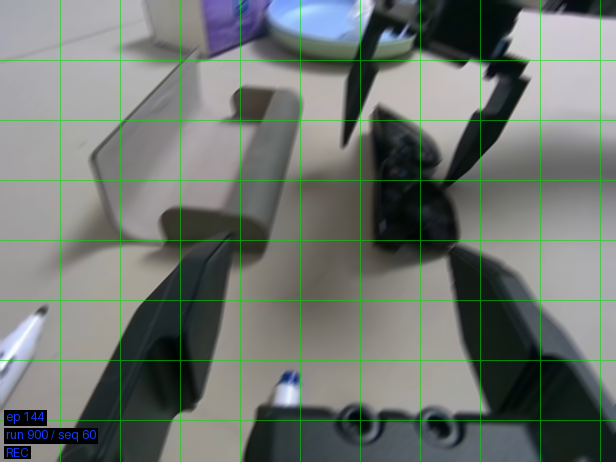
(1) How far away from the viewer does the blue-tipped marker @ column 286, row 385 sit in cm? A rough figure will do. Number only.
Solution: 16
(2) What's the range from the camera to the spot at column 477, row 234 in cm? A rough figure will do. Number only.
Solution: 23
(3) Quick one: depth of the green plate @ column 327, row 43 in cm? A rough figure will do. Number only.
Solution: 39
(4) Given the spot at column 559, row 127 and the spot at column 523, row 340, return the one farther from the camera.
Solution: spot at column 559, row 127
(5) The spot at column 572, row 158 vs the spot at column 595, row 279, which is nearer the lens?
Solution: spot at column 595, row 279
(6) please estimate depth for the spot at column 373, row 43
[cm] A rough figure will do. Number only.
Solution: 24
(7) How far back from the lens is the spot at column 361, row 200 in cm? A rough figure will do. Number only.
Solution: 25
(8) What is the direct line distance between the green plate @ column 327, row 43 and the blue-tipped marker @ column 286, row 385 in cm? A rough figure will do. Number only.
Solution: 35
